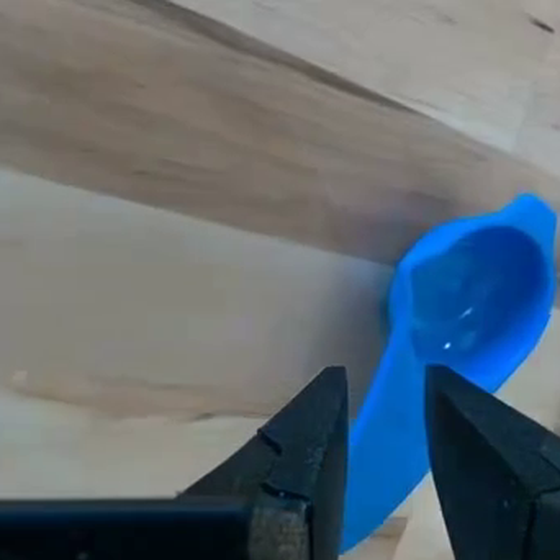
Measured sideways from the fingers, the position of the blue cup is 3.0cm to the right.
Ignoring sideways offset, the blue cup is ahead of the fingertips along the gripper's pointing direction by 6.2cm.
